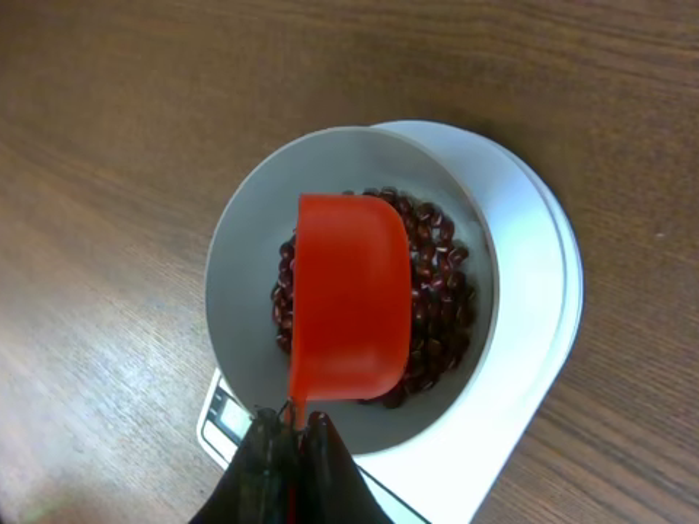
Please verify whether the lens is less than 10 centimetres from the white bowl seen at x=235, y=249.
Answer:
no
How far is it from the red scoop seen at x=347, y=297 over to the beans seen at x=439, y=270? (in centimeters)
Answer:
Straight line: 10.6 centimetres.
At what distance from the camera does the beans seen at x=439, y=270 appear? (in centimeters)
Answer:
19.5 centimetres.
